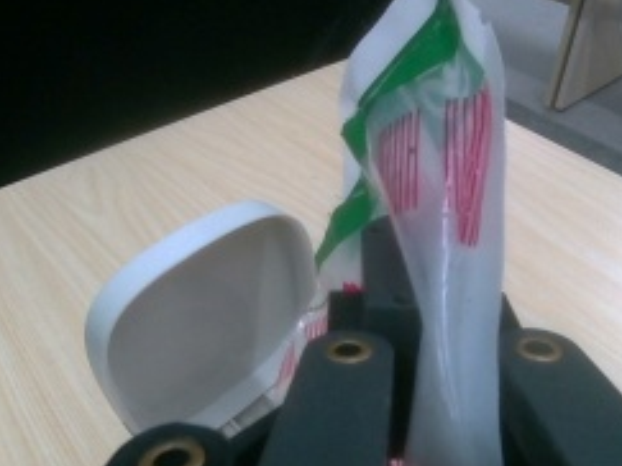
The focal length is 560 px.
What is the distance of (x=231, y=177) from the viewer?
473mm

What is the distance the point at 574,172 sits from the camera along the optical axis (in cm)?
47.1

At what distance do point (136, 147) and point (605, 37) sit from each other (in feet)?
5.682

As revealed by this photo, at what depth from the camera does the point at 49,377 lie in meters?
0.336

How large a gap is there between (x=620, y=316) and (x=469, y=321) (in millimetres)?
338

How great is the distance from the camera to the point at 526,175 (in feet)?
1.542

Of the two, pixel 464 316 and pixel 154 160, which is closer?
pixel 464 316

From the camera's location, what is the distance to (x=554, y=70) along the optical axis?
1731mm

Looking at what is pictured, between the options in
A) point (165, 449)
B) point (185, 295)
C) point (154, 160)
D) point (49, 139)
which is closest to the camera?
point (165, 449)

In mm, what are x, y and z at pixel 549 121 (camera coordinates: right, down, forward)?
(798, -373, 1793)

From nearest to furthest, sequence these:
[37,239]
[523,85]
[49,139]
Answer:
[37,239]
[49,139]
[523,85]

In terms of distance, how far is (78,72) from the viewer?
0.614 m

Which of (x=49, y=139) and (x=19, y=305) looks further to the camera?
(x=49, y=139)

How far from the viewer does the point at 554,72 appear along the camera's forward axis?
5.705 ft

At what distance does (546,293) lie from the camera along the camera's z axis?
370mm

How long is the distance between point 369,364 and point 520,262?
0.355 m

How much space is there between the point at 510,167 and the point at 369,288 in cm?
43.4

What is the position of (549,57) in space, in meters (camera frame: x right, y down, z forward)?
(0.893, -0.658, 2.000)

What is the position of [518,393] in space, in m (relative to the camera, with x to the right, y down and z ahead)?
(0.024, 0.019, 0.064)

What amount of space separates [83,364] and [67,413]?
31mm

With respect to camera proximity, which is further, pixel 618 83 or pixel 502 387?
pixel 618 83

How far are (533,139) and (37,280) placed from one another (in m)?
0.430

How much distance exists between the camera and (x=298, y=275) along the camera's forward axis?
0.641 ft
